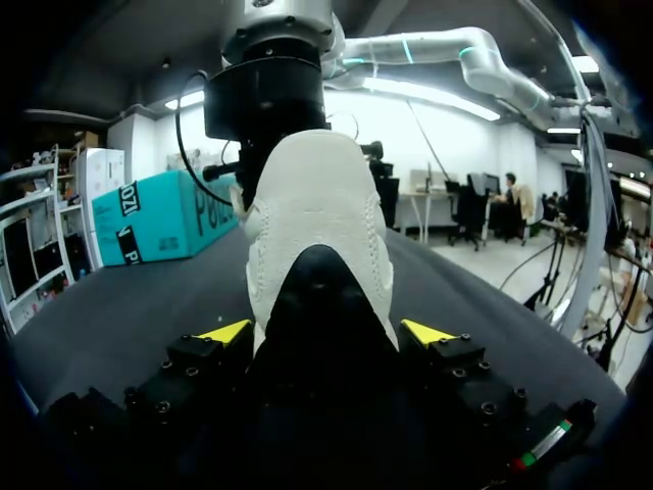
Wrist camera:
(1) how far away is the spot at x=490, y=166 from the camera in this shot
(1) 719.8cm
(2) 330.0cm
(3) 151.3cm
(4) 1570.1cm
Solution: 2
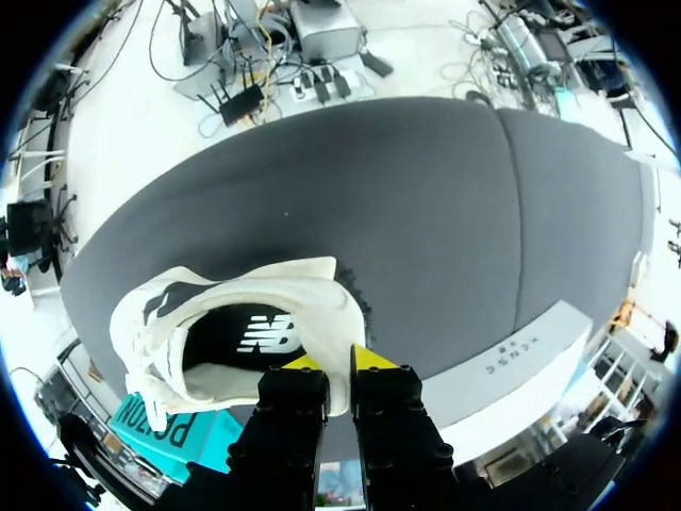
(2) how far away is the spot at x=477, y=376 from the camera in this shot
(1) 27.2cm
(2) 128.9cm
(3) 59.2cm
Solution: 1
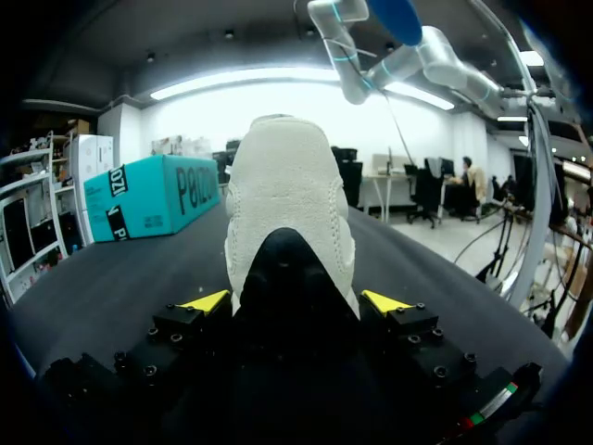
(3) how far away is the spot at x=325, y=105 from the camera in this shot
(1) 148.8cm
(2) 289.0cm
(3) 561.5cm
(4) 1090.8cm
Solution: 2
